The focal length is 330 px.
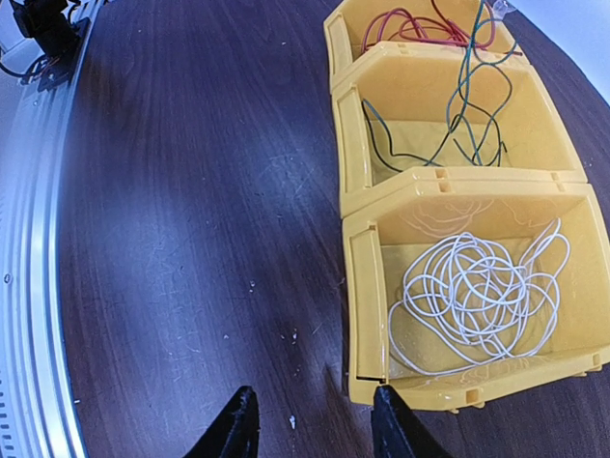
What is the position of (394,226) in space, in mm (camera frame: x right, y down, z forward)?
(57, -2, 204)

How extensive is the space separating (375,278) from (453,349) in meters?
0.084

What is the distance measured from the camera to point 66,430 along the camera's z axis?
0.192 m

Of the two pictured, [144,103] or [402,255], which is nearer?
[402,255]

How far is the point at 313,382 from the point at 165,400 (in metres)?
0.112

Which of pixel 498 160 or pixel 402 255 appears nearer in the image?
pixel 402 255

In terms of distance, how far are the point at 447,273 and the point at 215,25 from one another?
1.352ft

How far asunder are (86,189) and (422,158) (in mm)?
326

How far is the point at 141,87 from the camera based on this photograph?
33.5 cm

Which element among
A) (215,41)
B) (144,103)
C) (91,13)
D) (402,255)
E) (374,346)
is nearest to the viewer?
(374,346)

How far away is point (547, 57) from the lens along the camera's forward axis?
13.08 inches

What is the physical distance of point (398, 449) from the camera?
0.067m

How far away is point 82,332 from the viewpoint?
22.7 centimetres

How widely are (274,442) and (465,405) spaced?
13.2 centimetres

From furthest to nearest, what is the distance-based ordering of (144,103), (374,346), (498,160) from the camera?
(144,103) → (498,160) → (374,346)

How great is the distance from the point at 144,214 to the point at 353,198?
0.182 meters

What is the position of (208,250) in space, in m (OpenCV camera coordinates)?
(-0.075, 0.017, 0.250)

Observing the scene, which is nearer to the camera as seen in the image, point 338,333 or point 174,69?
point 338,333

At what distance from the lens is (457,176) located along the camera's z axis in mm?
173

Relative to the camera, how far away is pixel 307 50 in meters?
0.336

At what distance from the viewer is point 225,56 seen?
343 millimetres

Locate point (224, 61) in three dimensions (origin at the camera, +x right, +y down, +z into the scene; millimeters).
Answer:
(-94, -194, 339)

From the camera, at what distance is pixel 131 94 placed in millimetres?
333
